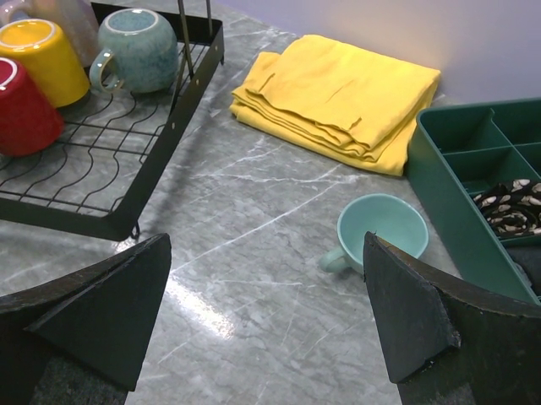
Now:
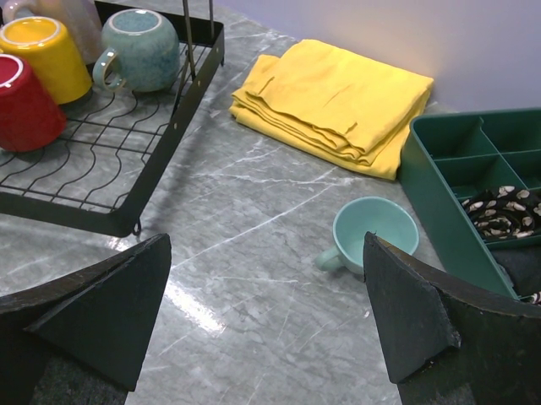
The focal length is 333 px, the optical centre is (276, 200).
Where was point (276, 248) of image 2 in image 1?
[279, 249]
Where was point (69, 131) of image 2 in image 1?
[67, 134]
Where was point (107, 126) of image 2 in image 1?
[105, 128]
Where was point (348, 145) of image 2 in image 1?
[353, 141]
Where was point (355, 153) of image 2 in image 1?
[360, 149]
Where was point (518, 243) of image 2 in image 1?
[535, 239]
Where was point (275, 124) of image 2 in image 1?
[277, 122]
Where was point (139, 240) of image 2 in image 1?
[137, 242]
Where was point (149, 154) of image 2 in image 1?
[146, 156]
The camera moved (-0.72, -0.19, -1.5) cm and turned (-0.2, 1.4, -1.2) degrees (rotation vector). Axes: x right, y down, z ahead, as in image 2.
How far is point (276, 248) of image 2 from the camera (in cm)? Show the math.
In image 1: (279, 249)
Lens distortion: small
With the camera's turn undone = (279, 249) rotated by (0.2, -1.4, 1.2) degrees = (270, 248)
Shift in x = 270 − 276 = -6 px, too small to triangulate
Estimated depth ≈ 39.9 cm
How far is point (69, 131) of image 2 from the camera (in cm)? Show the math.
In image 1: (67, 134)
Lens distortion: small
With the camera's turn undone = (67, 134) rotated by (0.2, -1.4, 1.2) degrees = (57, 127)
Shift in x = 57 − 69 = -12 px
Pixels from centre = 57 − 276 = -219 px
Depth = (focal length × move right − pixels from centre × move ahead) ÷ shift = (333 × (-0.72) − (-219) × (-1.5)) ÷ (-12) = (-239.76 − 328.5) ÷ (-12) = -568.26 ÷ (-12) = 47.4 cm
